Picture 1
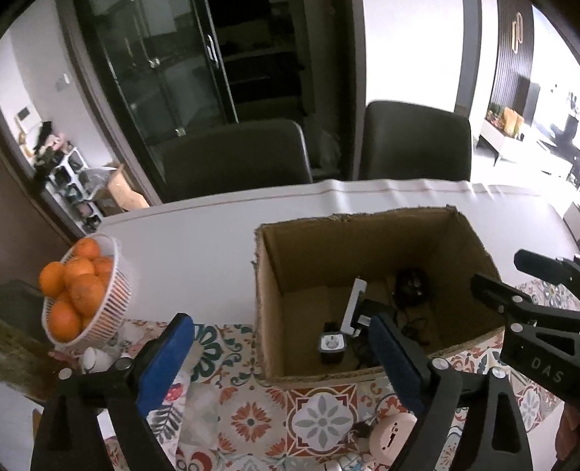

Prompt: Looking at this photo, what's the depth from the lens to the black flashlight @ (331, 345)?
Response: 20.9 cm.

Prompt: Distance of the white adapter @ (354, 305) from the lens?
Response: 27.2 cm.

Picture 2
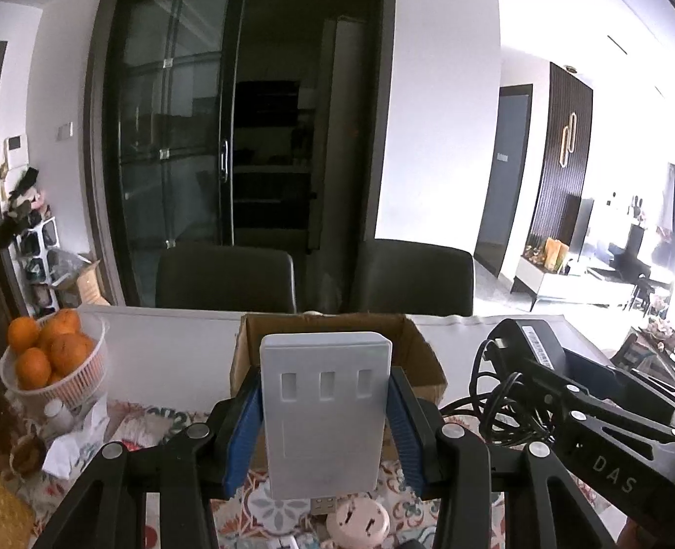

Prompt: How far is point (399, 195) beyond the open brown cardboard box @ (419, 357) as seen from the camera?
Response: 106.3 cm.

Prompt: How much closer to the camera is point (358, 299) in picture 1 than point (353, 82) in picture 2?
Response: 108.5 cm.

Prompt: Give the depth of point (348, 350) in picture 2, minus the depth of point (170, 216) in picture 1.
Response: -39.3 cm.

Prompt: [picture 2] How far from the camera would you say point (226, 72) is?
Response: 115.8 cm.

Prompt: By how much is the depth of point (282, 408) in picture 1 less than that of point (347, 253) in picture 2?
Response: 152.4 cm.

